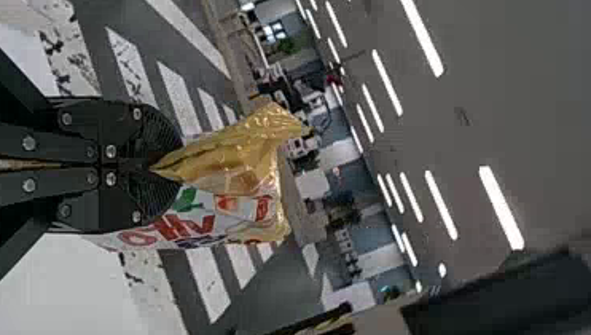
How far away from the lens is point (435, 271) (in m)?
9.07

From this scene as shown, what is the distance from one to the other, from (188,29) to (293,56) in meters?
10.68

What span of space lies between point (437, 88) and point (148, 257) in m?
3.75

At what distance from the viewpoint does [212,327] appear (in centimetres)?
229.0

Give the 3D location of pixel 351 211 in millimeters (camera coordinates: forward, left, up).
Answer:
(14230, -2265, -1786)

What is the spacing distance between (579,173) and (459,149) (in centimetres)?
193.1

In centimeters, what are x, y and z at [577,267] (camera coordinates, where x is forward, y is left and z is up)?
(132.8, -106.5, -37.6)

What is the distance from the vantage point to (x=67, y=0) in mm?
2121

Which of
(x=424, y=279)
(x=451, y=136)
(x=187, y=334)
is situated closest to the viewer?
(x=187, y=334)

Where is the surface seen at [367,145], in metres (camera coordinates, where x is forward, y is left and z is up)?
(12.378, -2.540, 0.770)

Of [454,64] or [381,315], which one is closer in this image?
[381,315]

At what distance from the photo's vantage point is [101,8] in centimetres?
252.2

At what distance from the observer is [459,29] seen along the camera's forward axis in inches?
125.35

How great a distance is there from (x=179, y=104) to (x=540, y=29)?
2.92 metres

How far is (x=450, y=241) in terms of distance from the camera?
6.64 meters

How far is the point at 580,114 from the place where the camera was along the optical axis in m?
2.19

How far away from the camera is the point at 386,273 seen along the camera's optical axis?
13962 mm

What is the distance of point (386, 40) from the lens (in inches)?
214.90

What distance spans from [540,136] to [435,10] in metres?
1.63

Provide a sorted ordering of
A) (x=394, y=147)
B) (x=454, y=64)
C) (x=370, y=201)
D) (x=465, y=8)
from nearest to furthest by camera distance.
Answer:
(x=465, y=8)
(x=454, y=64)
(x=394, y=147)
(x=370, y=201)

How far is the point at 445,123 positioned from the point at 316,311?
139.30 inches

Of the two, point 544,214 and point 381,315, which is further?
point 544,214

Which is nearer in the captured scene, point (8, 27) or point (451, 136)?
point (8, 27)
